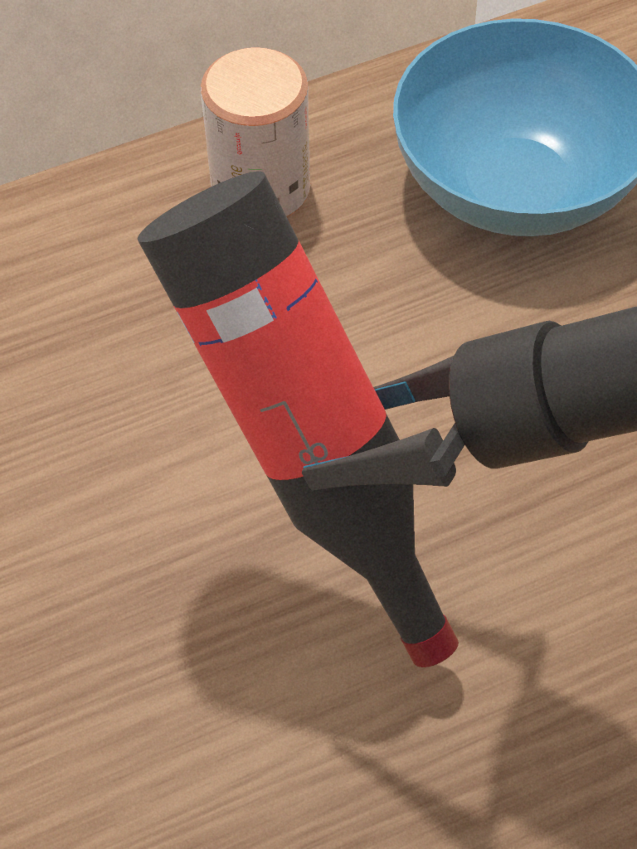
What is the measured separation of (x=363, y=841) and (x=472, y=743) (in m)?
0.088

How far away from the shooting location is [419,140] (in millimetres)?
1135

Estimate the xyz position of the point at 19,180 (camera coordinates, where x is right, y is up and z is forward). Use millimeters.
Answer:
(-225, 184, 1156)

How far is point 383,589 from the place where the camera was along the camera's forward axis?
88.2 centimetres

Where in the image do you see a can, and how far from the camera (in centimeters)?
(259, 121), 103.9 centimeters

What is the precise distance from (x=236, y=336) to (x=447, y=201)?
1.028ft

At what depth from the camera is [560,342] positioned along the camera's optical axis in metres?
0.753

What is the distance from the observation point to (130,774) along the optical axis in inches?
35.51

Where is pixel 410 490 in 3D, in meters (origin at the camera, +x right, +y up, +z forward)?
(0.051, -0.037, 0.859)

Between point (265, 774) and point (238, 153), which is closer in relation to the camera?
point (265, 774)

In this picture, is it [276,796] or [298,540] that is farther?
[298,540]

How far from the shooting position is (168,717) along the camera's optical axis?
921mm

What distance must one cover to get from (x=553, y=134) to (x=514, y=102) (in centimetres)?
3.9

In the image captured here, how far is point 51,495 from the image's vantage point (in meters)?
1.006

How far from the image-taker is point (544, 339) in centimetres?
76.2

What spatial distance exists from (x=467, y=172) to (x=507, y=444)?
16.83 inches

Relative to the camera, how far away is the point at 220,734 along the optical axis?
3.001 ft
